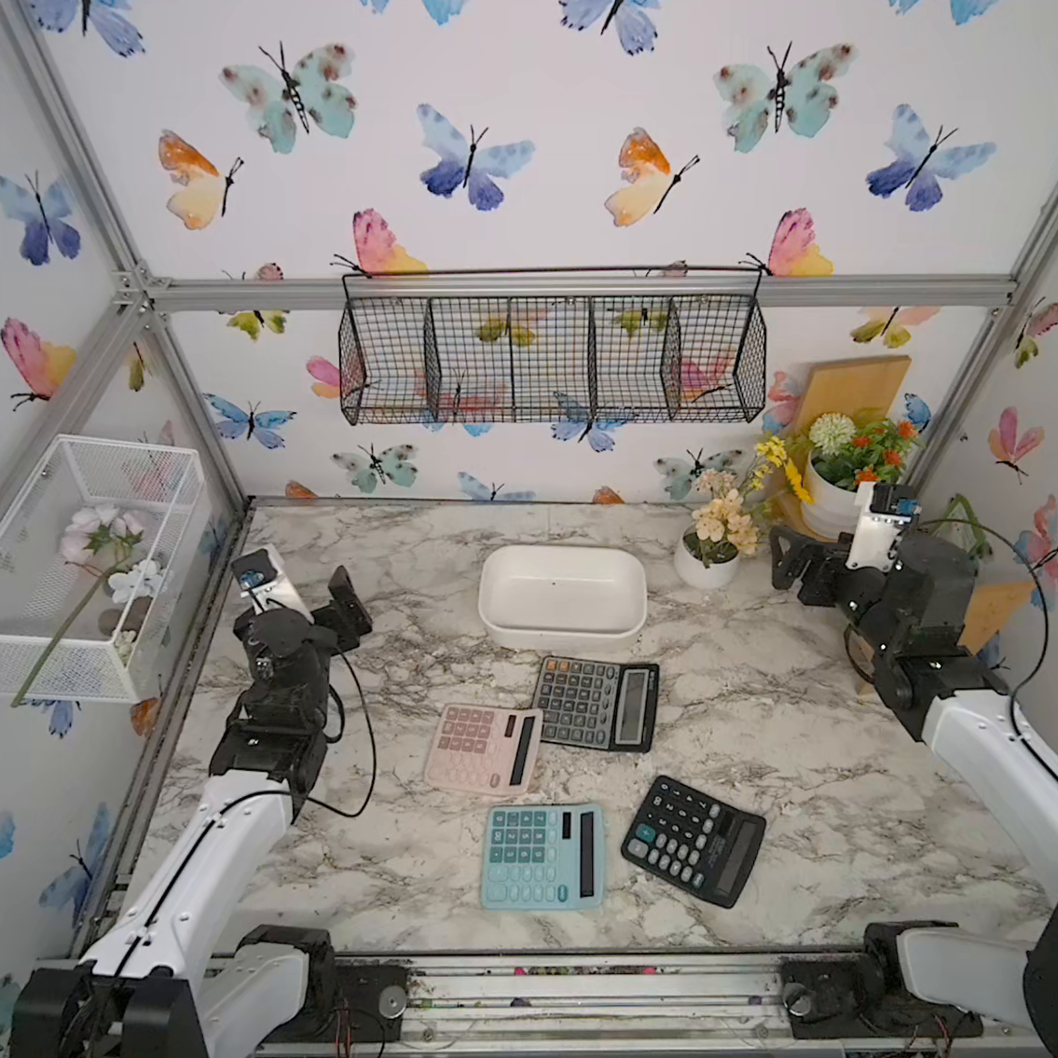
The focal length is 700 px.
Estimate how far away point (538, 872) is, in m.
0.82
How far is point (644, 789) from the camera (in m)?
0.90
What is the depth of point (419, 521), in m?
1.22
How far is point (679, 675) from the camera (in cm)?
101.8
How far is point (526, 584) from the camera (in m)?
1.12
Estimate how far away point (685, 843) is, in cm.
84.2
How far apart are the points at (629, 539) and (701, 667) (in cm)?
26.8
